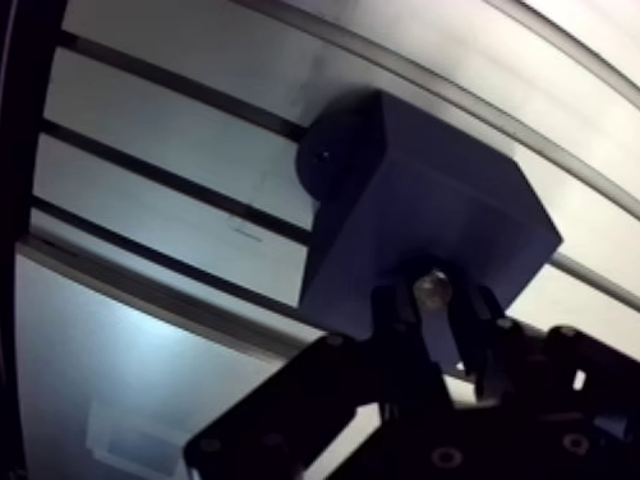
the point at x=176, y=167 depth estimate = 240 mm.
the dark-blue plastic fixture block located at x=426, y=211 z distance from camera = 163 mm.
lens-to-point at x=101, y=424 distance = 341 mm.
